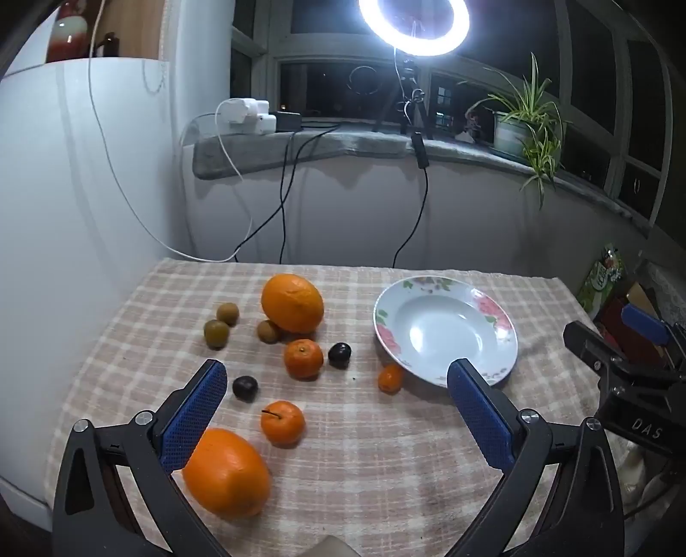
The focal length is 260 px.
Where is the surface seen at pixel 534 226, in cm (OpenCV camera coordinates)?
(49.8, -14.7, 51.6)

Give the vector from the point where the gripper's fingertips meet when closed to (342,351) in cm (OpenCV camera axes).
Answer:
(0.5, 3.3, 13.2)

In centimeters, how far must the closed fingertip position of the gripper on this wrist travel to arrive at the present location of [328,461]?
12.4

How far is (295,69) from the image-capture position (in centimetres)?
91.2

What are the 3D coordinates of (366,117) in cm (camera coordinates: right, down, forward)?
(13.9, -80.4, 107.8)

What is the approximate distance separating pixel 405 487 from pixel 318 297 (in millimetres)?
207

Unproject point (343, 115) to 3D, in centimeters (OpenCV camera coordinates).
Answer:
(2.8, -80.9, 107.9)

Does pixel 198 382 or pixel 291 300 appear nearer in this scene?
pixel 198 382

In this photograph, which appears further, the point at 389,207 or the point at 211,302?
the point at 389,207

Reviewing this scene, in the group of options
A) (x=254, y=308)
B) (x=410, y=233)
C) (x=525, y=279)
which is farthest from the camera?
(x=410, y=233)

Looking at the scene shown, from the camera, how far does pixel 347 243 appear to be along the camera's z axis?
1.850ft

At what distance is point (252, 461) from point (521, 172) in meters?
0.660

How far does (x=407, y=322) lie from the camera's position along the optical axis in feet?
1.018

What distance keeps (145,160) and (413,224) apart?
1.799ft

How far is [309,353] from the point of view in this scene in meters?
0.245

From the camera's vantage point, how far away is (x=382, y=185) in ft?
1.593

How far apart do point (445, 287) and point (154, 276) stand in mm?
465

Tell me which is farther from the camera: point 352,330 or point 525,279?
point 525,279

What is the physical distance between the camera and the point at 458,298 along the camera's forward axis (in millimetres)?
330

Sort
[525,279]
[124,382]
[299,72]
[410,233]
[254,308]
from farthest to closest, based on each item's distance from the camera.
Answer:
[299,72], [410,233], [525,279], [254,308], [124,382]

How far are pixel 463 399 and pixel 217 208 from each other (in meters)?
0.566

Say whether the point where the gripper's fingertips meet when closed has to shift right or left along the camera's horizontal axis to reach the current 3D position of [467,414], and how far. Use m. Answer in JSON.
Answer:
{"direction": "right", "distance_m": 0.048}

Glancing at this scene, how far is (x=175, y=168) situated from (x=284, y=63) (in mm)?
906

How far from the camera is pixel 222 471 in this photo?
0.403ft

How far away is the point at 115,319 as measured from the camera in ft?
0.938

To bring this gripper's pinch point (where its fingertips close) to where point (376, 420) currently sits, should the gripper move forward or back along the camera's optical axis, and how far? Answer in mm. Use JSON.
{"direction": "forward", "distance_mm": 85}

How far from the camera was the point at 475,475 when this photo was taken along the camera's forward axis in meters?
0.161
